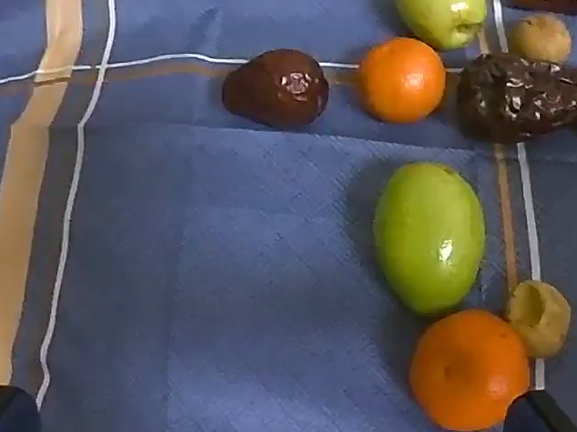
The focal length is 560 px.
Q1. After a horizontal flip of the picture, would the large green fruit seen at x=427, y=216 sit further to the left or right than the dark brown wrinkled fruit seen at x=280, y=88?
A1. left

Q2. Suppose the robot spins its wrist half a turn around the camera's viewing axis. Would the large green fruit seen at x=427, y=216 then appear right or left of the dark brown wrinkled fruit seen at x=280, y=88?
A2. left

